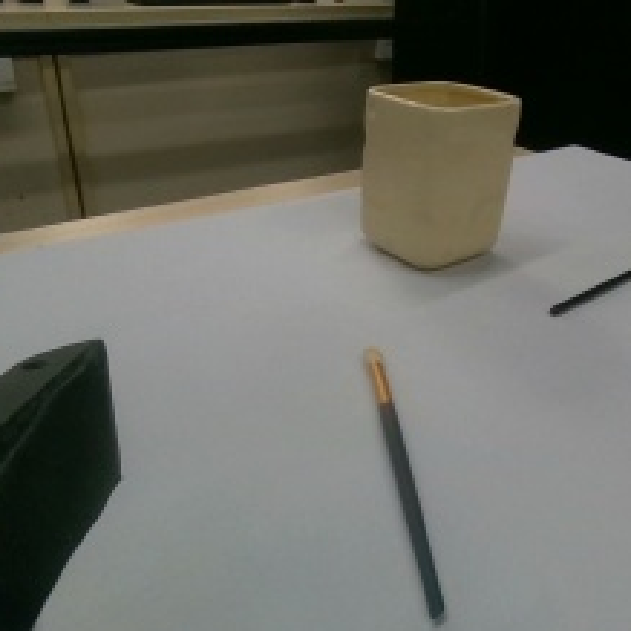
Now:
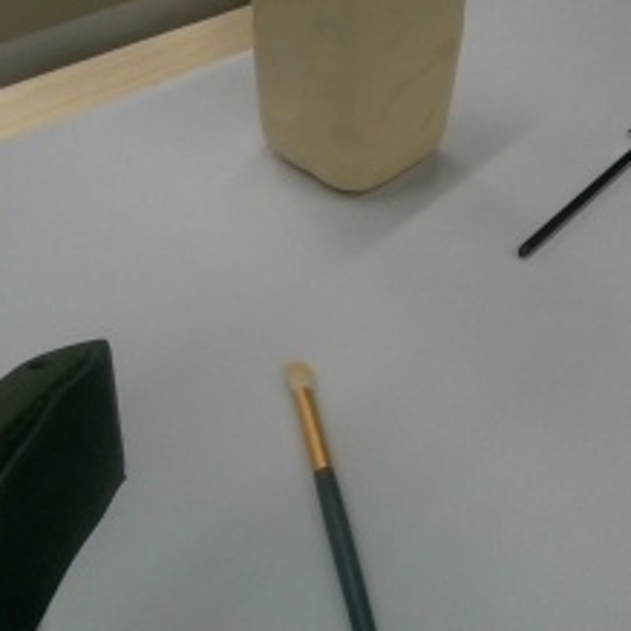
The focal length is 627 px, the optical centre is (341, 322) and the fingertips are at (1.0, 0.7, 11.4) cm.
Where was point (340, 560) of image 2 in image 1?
[399, 472]
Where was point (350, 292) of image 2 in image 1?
[416, 321]
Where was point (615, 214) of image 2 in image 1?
out of view
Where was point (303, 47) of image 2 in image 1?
[398, 156]
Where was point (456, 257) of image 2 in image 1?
[501, 311]
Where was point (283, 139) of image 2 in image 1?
[375, 229]
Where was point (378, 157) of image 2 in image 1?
[446, 236]
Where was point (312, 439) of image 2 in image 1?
[380, 389]
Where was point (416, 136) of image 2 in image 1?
[475, 229]
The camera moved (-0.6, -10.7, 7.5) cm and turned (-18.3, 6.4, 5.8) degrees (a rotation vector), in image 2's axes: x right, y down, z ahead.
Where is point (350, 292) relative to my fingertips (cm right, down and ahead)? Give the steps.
In image 1: (416, 321)
Lens distortion: small
Without the rotation = (416, 321) rotated by (18.3, -6.4, -5.8) degrees = (336, 110)
Disparity in y = 110 − 292 = -182 px
Pixels from centre = 110 − 322 = -212 px
Depth = (focal length × move down − pixels from centre × move ahead) / disparity = (627 × (-10.7) − (-212) × 7.5) / (-182) = (-6708.9 − (-1590)) / (-182) = -5118.9 / (-182) = 28.1 cm
Right of the camera = (x − centre x) × depth / focal length = (350 − 341) × 28.1 / 627 = 0.4 cm
Down from the camera = (y − centre y) × depth / focal length = (292 − 322) × 28.1 / 627 = -1.3 cm
Offset = (right, down, depth) − fingertips = (0.4, -1.3, 28.1) − (1.0, 0.7, 11.4) = (-0.6, -2.0, 16.7) cm
Would closing now pinch that exact spot? no
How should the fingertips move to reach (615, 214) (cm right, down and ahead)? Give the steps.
In image 1: out of view, so can't triangulate
Depth by eye ≈ 32.4 cm
Right of the camera = (x − centre x) × depth / focal length = (615 − 341) × 32.4 / 627 = 14.2 cm
Down from the camera = (y − centre y) × depth / focal length = (214 − 322) × 32.4 / 627 = -5.6 cm
Offset = (right, down, depth) − fingertips = (14.2, -5.6, 32.4) − (1.0, 0.7, 11.4) = (13.2, -6.3, 21.0) cm
Would closing now pinch that exact spot? no
